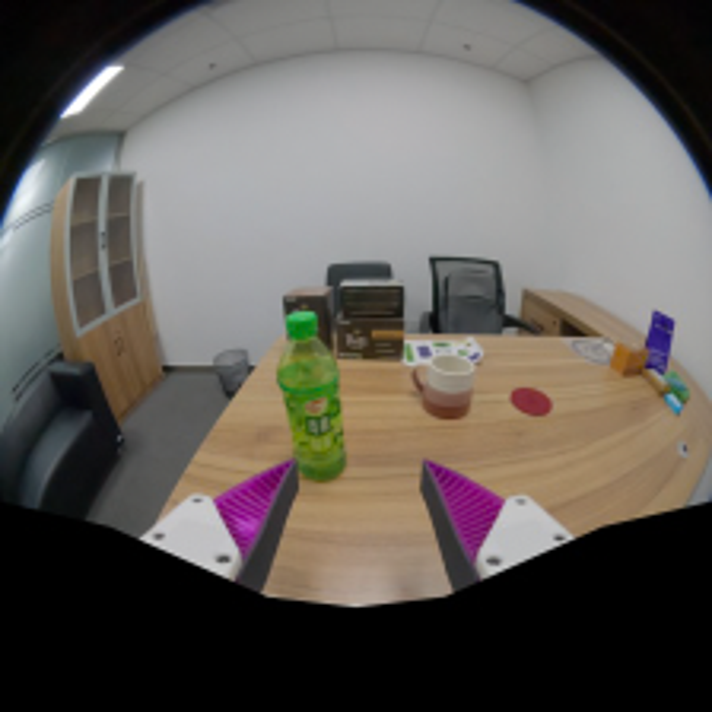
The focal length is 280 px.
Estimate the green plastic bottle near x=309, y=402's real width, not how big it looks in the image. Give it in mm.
55 millimetres.

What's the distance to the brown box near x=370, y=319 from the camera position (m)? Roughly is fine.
0.57 metres.

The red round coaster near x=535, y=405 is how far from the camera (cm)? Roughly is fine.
42 centimetres.

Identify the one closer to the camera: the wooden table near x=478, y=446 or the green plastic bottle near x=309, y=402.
The green plastic bottle.

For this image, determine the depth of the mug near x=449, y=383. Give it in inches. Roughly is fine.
15 inches.

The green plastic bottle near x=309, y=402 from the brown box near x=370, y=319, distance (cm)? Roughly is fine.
33 centimetres.

